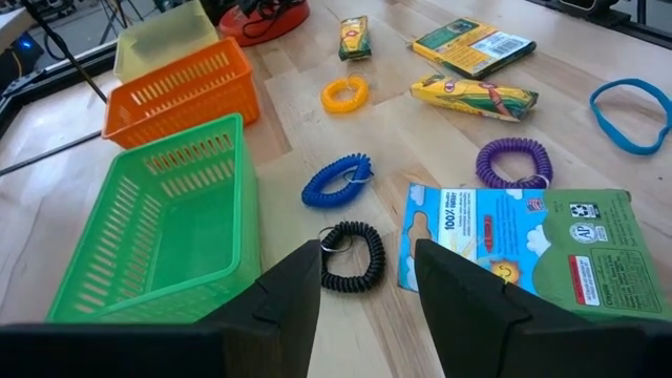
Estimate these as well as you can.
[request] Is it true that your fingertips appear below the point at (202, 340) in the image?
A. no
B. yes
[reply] A
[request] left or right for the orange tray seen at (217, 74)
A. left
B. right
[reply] A
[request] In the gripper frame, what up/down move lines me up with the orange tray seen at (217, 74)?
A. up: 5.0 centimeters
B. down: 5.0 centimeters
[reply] A
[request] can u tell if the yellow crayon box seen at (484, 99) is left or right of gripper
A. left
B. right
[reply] B
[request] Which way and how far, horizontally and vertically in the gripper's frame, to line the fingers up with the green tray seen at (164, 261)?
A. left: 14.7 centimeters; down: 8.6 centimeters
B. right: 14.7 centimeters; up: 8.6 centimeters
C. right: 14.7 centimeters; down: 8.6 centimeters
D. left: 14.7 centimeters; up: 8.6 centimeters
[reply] A
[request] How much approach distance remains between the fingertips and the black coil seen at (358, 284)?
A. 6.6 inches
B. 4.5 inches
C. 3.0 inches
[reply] C
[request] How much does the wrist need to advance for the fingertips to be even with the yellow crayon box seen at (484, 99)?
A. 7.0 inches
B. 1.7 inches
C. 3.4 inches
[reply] A
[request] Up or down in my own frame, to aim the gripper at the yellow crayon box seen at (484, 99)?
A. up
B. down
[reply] A
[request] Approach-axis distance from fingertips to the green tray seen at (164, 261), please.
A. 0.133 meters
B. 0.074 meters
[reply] A
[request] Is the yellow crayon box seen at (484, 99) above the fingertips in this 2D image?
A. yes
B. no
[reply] A
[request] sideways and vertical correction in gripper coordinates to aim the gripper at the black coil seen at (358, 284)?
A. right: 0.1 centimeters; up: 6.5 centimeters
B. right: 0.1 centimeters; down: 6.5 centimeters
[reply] B
